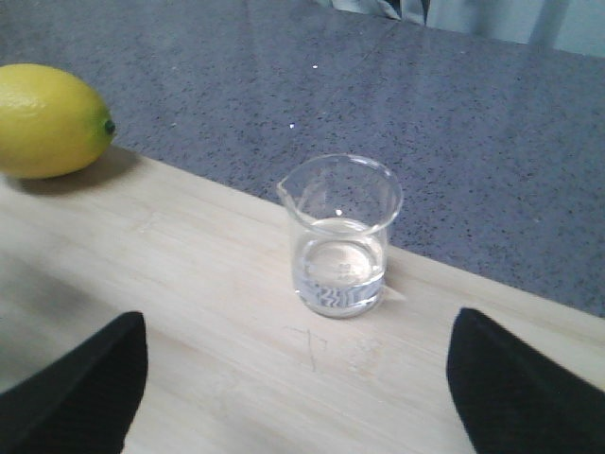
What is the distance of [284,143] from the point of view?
0.347 m

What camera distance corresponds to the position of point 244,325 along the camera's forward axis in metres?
0.212

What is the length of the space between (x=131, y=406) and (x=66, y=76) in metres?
0.223

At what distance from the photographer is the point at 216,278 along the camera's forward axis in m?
0.231

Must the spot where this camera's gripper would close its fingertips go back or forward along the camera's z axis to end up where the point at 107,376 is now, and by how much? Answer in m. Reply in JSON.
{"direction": "back", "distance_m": 0.026}

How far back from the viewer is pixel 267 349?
0.203m

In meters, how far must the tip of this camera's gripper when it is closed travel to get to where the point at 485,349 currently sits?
0.042

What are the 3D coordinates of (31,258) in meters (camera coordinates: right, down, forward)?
(-0.141, 0.021, 0.241)

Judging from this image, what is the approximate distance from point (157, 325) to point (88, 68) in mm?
319

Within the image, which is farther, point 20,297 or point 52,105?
point 52,105

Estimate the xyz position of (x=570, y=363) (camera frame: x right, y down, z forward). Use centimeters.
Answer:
(11.1, 6.1, 19.6)

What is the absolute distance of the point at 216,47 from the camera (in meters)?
0.465

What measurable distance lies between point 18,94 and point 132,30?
0.282m

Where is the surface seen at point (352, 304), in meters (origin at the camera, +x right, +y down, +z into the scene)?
(0.021, 0.040, 0.211)

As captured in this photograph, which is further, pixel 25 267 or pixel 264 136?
pixel 264 136

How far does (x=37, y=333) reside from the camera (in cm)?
20.9

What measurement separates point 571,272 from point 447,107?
17.7cm

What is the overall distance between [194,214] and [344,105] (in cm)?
17.9

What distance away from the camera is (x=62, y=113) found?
0.827 ft

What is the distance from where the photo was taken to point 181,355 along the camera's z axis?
0.201 m

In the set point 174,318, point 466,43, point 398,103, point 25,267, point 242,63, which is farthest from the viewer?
point 466,43

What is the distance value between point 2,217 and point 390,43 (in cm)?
37.5

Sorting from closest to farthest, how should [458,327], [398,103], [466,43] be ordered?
[458,327], [398,103], [466,43]

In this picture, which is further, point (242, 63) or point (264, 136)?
point (242, 63)

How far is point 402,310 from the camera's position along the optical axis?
0.711ft

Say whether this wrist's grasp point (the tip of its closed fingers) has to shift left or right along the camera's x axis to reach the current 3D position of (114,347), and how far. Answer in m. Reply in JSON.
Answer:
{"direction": "left", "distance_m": 0.039}

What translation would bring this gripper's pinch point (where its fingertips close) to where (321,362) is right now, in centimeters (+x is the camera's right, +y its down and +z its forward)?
(0.6, 3.0, 8.1)
